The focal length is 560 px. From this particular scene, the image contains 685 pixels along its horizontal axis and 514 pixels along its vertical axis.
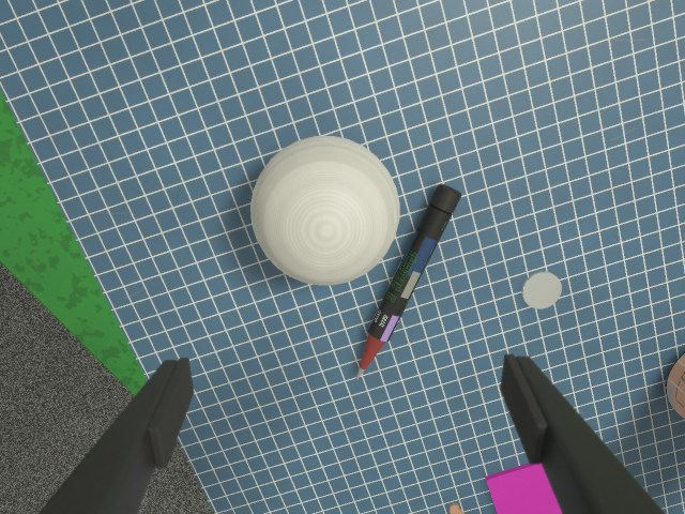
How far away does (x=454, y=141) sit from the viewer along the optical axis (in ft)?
0.913

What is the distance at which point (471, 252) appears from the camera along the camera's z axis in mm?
297

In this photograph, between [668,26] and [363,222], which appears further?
[668,26]

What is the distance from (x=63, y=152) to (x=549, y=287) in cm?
25.9

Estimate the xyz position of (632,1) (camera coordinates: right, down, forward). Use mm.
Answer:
(135, -119, 261)

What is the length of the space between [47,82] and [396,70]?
16.4cm

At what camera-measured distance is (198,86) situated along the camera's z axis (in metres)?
0.265

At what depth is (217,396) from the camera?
319mm

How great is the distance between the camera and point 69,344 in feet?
4.228

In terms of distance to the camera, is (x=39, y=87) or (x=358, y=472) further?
(x=358, y=472)

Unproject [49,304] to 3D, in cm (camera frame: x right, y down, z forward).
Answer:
(-15.6, 2.5, 29.8)

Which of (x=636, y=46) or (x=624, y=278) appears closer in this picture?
(x=636, y=46)

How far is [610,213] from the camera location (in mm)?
293

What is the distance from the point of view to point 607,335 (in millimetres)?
316

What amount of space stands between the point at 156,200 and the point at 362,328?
127 mm

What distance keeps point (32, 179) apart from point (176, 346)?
0.112 meters

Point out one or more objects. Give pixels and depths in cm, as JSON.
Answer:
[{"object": "tile", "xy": [522, 490], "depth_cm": 34.4}, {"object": "coin", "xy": [542, 289], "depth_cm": 30.3}, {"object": "marker", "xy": [410, 271], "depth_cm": 28.5}, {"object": "ball", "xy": [324, 210], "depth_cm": 21.9}]

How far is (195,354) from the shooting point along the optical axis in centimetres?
31.0
